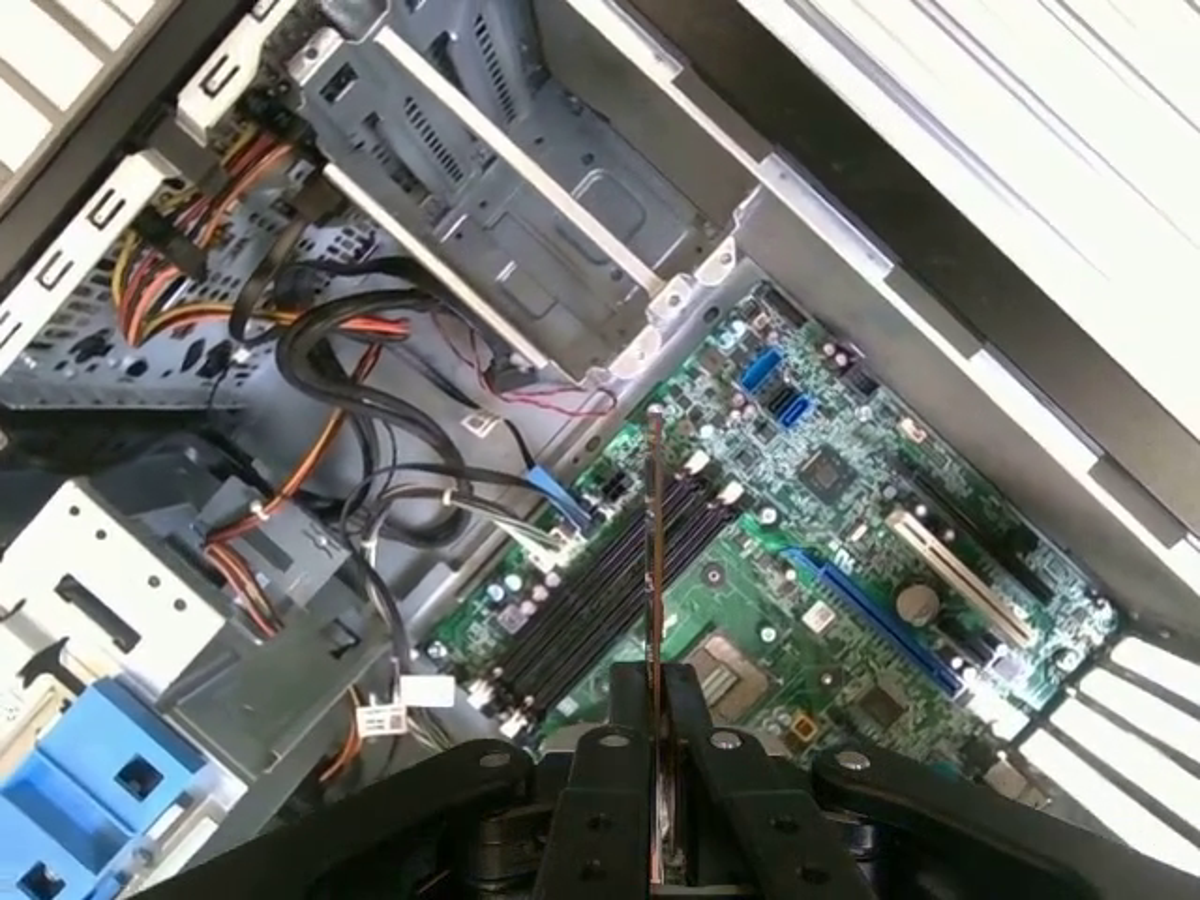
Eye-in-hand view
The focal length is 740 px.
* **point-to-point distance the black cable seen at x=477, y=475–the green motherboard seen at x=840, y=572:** 17.4 cm.
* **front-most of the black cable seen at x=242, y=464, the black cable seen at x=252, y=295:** The black cable seen at x=252, y=295.
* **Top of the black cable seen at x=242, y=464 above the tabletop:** 5.3 cm.
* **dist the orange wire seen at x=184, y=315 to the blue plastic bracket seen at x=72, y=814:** 16.7 cm.
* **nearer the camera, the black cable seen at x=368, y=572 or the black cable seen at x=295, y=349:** The black cable seen at x=295, y=349.
